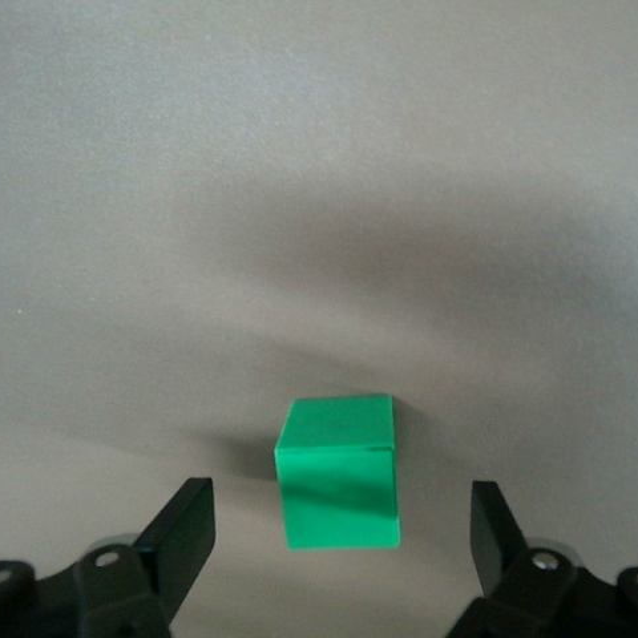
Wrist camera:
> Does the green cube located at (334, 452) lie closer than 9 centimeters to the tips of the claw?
yes
